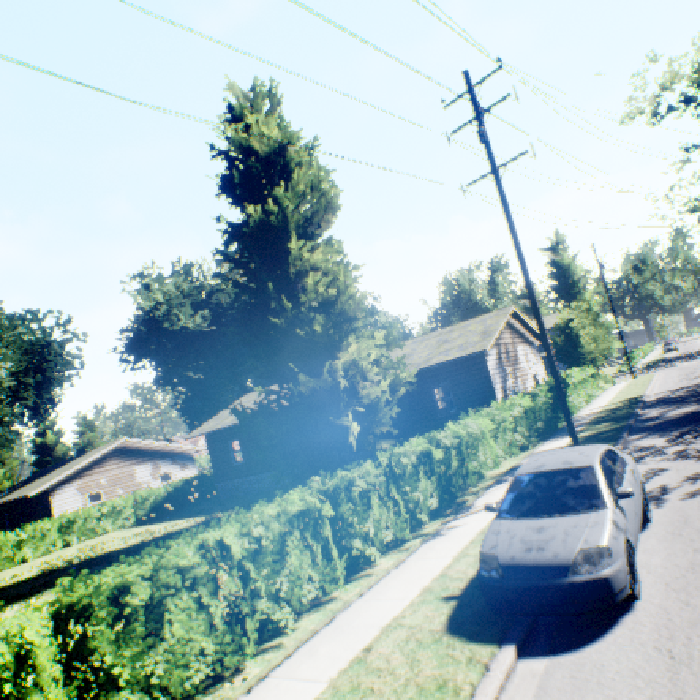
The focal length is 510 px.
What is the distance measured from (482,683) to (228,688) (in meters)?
3.72

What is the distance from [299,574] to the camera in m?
8.47

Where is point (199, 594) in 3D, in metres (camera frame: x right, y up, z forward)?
(-2.17, -3.57, 7.34)

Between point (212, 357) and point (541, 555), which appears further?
point (212, 357)

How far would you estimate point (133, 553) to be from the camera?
21.0 m

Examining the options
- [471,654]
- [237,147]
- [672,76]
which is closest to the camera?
[471,654]

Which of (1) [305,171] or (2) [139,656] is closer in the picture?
(2) [139,656]

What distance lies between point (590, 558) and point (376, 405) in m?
15.6

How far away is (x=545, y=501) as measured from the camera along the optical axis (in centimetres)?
733

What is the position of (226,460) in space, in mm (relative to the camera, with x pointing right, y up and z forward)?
(-8015, -7279, 33252)

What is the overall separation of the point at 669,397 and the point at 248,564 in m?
24.4

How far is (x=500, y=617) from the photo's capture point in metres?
6.58

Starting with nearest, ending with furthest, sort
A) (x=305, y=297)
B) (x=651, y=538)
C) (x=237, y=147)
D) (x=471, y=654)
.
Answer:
(x=471, y=654), (x=651, y=538), (x=305, y=297), (x=237, y=147)

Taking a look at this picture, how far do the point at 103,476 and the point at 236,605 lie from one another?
102 feet

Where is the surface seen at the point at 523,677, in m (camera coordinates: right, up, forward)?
(1.89, -3.56, 5.33)

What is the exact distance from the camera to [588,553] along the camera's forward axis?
601cm

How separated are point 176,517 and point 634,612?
2880 centimetres

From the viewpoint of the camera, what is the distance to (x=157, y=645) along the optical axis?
6580 millimetres

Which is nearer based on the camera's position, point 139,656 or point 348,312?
point 139,656

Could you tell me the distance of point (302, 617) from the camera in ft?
29.0

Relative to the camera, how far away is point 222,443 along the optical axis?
33.4m

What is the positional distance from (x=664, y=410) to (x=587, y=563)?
18.5 meters

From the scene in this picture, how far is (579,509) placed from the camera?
22.7ft
